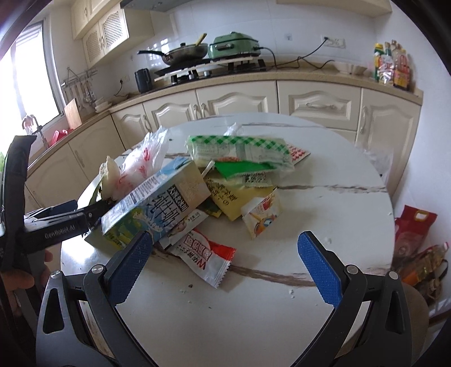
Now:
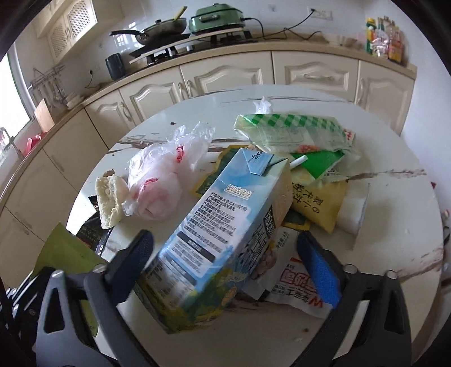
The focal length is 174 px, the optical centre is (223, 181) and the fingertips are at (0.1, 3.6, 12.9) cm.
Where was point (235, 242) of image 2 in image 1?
[146, 196]
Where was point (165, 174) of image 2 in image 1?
[136, 168]
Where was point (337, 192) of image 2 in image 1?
[255, 194]
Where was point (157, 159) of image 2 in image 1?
[134, 157]
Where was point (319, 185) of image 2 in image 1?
[241, 187]
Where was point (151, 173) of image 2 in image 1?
[129, 167]
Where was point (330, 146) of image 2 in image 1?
[257, 159]
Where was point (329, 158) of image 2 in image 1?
[250, 167]
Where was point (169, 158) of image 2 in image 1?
[140, 157]
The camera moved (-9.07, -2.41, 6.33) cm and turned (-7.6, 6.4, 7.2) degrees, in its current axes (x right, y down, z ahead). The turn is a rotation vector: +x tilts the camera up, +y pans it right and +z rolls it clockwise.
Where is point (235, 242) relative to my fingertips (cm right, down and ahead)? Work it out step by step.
Match in image 1: (146, 196)
Lens distortion: too large to triangulate
Estimated depth ≈ 7.8 cm
Right of the camera = (x - centre x) × depth / focal length = (235 - 223) × 7.8 / 174 = 0.5 cm
Down from the camera = (y - centre y) × depth / focal length = (242 - 181) × 7.8 / 174 = 2.7 cm
From the fingertips = (right, down, depth) - fingertips = (0.5, 2.7, 7.8) - (0.1, 3.6, 12.9) = (0.4, -0.9, -5.1) cm
If I closed now, would that point be between the fingertips? no
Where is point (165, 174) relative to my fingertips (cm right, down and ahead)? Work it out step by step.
Match in image 1: (136, 168)
Lens distortion: too large to triangulate
Estimated depth ≈ 15.7 cm
Right of the camera ≈ -5.4 cm
Down from the camera ≈ -0.6 cm
From the fingertips = (right, down, depth) - fingertips = (-5.4, -0.6, 15.7) - (0.1, 3.6, 12.9) = (-5.5, -4.2, 2.8) cm
If I closed now, would that point be between the fingertips? no
